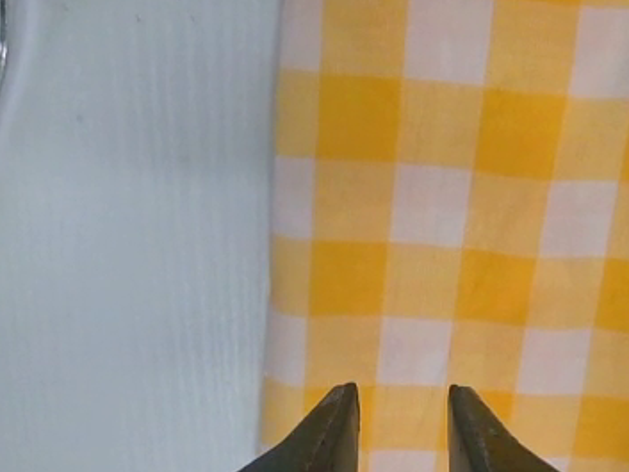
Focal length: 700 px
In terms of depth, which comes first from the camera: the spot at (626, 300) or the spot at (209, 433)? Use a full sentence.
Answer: Looking at the spot at (626, 300) and the spot at (209, 433), the camera sits closer to the spot at (626, 300).
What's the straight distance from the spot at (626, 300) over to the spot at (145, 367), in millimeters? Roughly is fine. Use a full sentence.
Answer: The spot at (626, 300) and the spot at (145, 367) sit about 169 mm from each other.
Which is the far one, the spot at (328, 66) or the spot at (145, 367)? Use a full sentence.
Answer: Seen from the camera, of the spot at (328, 66) and the spot at (145, 367) the further one is the spot at (145, 367).
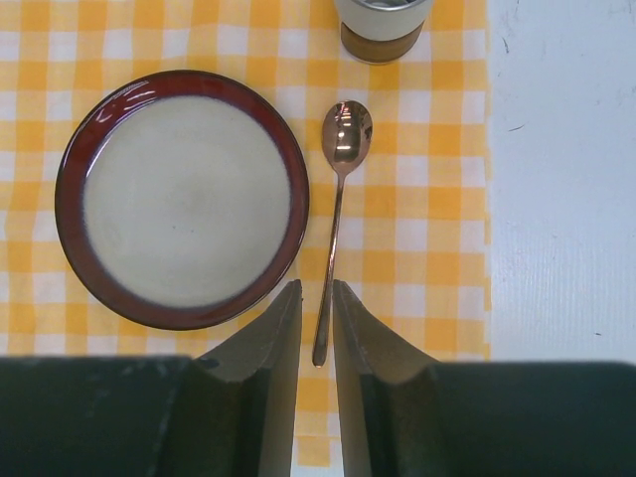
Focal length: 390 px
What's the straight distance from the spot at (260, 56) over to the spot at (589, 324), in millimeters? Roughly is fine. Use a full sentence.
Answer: The spot at (260, 56) and the spot at (589, 324) sit about 338 mm from each other.
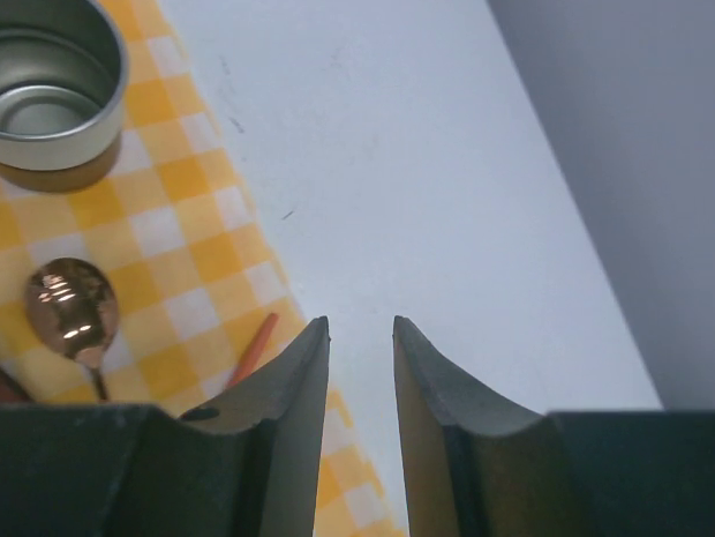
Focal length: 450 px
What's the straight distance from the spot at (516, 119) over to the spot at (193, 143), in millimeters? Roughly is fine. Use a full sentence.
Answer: The spot at (516, 119) and the spot at (193, 143) sit about 299 mm from each other.
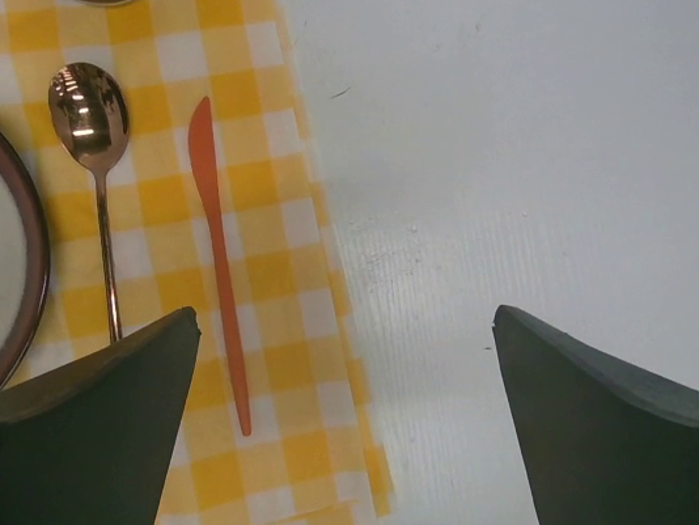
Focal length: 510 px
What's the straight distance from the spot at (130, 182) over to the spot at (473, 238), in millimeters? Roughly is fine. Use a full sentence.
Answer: The spot at (130, 182) and the spot at (473, 238) sit about 196 mm from each other.
